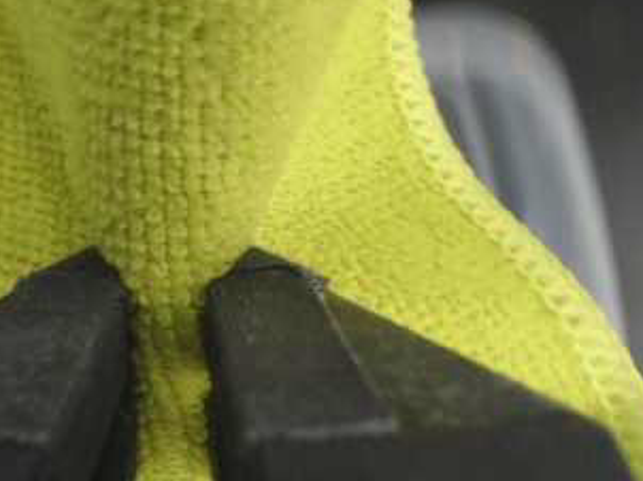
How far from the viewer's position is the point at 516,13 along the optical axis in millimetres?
350

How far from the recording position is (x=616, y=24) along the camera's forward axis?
35.2cm

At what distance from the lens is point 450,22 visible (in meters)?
0.347

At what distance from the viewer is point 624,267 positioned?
0.366 metres

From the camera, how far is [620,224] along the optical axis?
14.31 inches

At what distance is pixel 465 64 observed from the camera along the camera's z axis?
342mm
